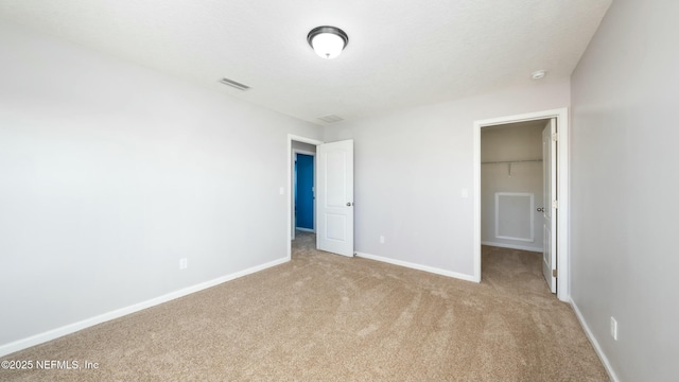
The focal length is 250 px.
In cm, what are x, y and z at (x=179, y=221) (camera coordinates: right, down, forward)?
(-181, 34, 279)

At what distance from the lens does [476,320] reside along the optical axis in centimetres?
224

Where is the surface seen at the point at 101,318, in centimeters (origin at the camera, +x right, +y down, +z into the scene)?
(-216, 116, 224)

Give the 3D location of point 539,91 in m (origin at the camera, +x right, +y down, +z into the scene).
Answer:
(2.27, -1.13, 2.80)

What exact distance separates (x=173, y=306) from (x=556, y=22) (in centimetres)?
415

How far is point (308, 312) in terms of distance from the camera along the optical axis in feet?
7.95

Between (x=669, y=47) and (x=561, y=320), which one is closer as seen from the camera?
(x=669, y=47)

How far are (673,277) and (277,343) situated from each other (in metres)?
2.27

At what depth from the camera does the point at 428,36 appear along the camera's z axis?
76.9 inches

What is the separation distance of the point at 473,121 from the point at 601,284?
6.99ft

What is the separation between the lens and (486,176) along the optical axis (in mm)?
5301

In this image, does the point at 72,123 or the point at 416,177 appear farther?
the point at 416,177

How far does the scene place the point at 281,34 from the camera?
1.93 metres

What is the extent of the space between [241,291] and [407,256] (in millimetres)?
2392

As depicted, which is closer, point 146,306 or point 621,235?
point 621,235

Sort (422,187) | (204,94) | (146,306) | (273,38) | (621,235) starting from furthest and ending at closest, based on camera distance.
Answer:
(422,187) > (204,94) > (146,306) > (273,38) > (621,235)

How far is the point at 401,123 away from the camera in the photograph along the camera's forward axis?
383 cm

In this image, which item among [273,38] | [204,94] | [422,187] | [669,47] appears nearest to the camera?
[669,47]

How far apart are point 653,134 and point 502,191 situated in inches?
172

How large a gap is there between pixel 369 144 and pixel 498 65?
2117mm

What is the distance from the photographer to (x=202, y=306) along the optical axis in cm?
255

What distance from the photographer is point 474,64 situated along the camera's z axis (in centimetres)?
238

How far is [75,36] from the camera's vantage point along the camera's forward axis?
2004 millimetres
